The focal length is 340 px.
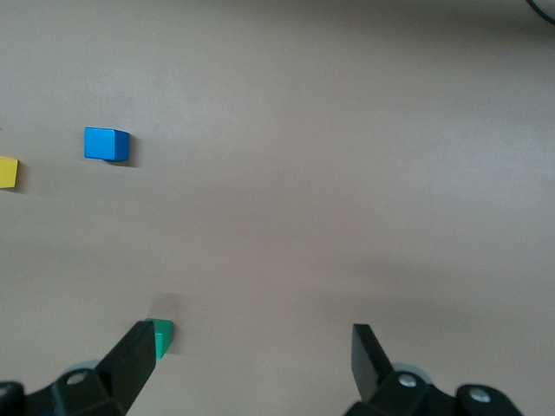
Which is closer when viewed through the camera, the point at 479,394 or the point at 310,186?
the point at 479,394

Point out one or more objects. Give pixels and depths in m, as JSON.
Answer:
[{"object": "yellow cube", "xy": [8, 172], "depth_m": 0.567}]

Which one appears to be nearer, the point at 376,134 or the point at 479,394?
the point at 479,394

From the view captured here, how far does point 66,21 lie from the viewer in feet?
1.830

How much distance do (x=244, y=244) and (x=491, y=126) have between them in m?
0.482

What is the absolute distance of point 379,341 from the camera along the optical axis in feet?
2.076

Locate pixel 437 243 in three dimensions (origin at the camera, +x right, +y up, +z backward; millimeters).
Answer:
(287, -63, -608)

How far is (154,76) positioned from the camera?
0.570 m

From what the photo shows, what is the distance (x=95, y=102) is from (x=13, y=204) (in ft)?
0.789

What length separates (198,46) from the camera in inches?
22.18

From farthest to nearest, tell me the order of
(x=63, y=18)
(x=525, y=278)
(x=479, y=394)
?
(x=525, y=278)
(x=63, y=18)
(x=479, y=394)

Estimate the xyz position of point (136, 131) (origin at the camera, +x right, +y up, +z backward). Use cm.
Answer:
(-24.9, 13.6, -58.2)

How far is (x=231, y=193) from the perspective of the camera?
23.47 inches

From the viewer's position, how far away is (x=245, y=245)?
0.609 metres

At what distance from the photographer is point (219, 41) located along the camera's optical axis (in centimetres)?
56.2

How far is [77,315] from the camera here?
626 mm

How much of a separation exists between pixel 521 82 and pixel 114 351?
0.707m

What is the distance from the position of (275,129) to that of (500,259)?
1.557 feet
